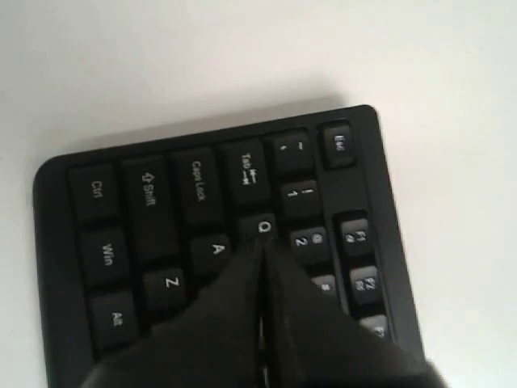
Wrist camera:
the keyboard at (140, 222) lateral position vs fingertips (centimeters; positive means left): 4
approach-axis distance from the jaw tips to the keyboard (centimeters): 3
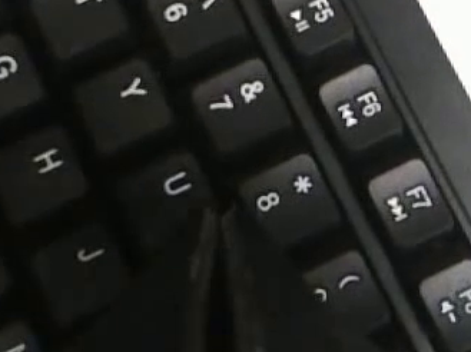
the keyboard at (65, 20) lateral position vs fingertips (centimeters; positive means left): 3
